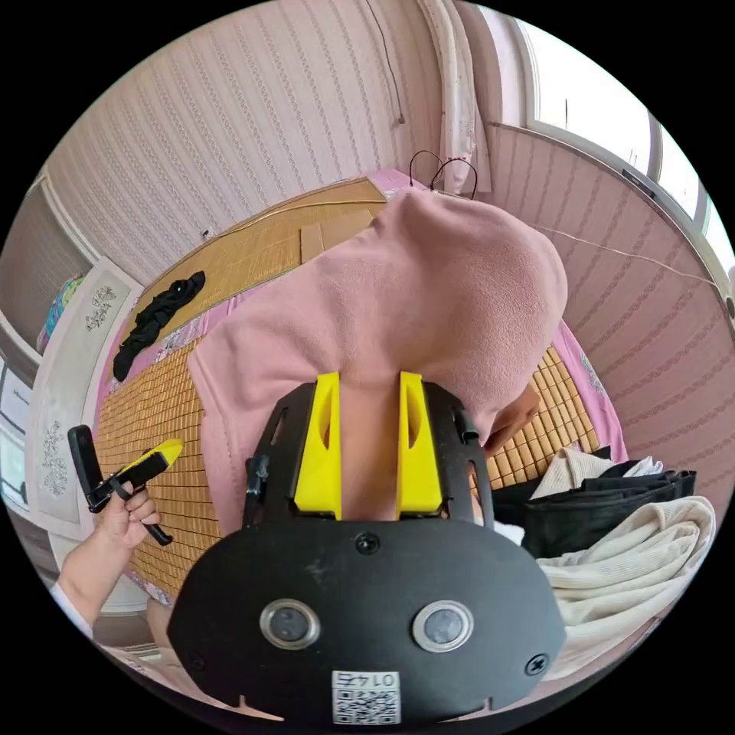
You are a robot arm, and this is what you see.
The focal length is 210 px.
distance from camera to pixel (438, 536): 1.7 inches
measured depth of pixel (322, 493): 2.4 inches
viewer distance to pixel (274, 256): 25.6 inches
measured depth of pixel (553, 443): 9.8 inches
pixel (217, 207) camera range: 34.1 inches
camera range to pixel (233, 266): 27.5 inches
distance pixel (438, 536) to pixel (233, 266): 38.3 inches
